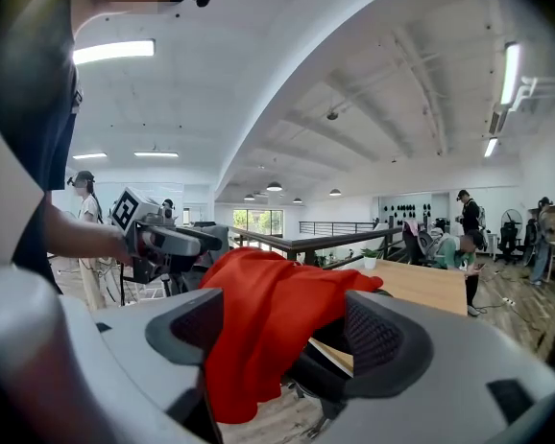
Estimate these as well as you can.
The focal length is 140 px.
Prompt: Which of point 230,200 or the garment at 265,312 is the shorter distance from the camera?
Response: That would be the garment at 265,312.

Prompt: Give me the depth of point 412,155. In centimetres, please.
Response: It's about 411.6 cm away.

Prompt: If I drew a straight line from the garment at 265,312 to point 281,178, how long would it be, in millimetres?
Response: 7166 mm

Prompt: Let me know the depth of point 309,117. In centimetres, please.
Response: Point 309,117 sits about 322.7 cm away.

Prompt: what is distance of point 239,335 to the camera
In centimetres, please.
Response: 10.9 cm from the camera.

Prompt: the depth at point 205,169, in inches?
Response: About 189.5 in.

